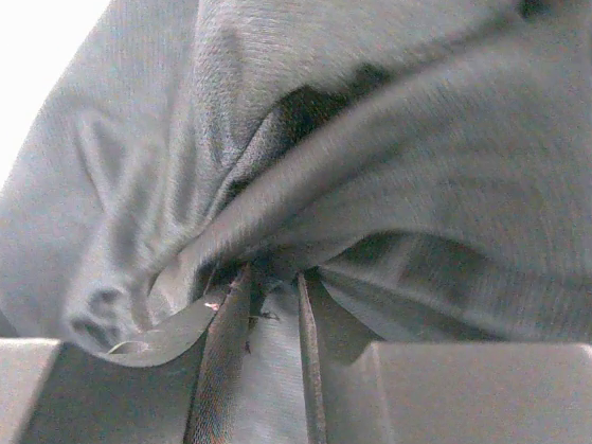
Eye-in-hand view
Is point [144, 288] or point [364, 151] the nearer one?
Answer:
Point [364, 151]
Is point [165, 437] or point [287, 134] the nearer one?
Answer:
Point [165, 437]
Is point [481, 112] or point [39, 138] the nearer one?
Answer:
Point [481, 112]
